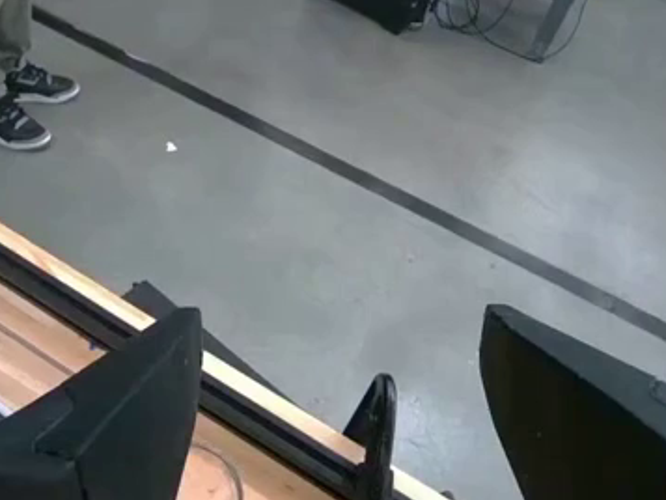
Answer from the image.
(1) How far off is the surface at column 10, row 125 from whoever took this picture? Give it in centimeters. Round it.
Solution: 168
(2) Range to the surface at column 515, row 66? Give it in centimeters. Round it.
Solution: 279
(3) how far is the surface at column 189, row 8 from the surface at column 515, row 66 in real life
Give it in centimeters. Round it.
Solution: 148
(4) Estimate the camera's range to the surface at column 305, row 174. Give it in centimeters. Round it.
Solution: 195
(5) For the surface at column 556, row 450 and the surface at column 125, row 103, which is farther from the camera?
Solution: surface at column 125, row 103
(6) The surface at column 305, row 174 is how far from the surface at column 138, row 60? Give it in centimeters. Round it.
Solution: 80
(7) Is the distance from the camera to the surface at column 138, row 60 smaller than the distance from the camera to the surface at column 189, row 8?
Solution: yes
